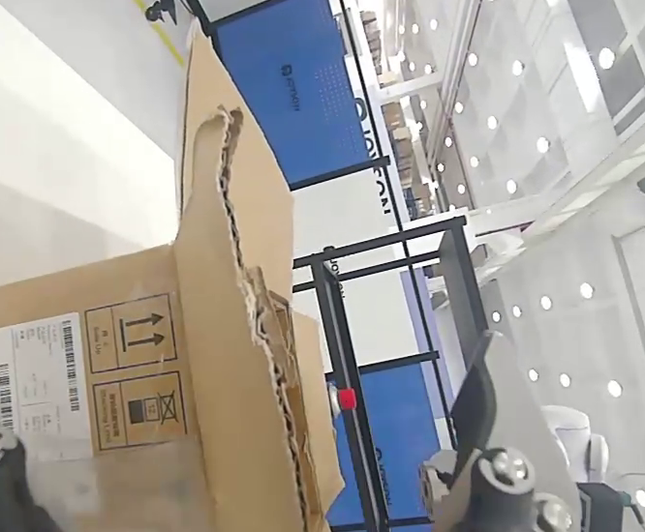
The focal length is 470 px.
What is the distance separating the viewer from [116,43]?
7.032 ft

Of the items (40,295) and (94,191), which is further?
(94,191)

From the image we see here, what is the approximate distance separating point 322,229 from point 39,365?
11.130 ft

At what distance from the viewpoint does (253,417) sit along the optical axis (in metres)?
0.142

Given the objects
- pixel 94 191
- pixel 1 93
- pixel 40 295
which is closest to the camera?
pixel 40 295

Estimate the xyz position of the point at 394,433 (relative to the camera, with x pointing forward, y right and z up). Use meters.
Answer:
(3.241, 0.512, -1.178)

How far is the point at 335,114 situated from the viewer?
365.3 cm

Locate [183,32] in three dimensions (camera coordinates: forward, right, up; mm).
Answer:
(3338, -985, 1664)

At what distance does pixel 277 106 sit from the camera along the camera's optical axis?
3732mm

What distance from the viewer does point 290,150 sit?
3667 millimetres

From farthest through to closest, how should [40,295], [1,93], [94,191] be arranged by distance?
[94,191] > [1,93] > [40,295]

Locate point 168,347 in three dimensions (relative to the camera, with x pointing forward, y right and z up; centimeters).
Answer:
(16.2, -5.6, -2.9)

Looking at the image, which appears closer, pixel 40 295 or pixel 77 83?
pixel 40 295

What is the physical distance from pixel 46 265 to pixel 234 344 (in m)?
0.280

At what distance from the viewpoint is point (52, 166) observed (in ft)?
1.271

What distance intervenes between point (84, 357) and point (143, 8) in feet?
9.949

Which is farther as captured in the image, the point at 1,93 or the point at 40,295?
the point at 1,93

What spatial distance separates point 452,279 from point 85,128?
0.970 m

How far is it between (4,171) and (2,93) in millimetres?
70

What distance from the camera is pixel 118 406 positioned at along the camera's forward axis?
16.1cm

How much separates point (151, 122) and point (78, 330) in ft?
8.037

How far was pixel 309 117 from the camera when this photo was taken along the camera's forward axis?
12.067 ft

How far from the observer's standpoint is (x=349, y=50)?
3.723m
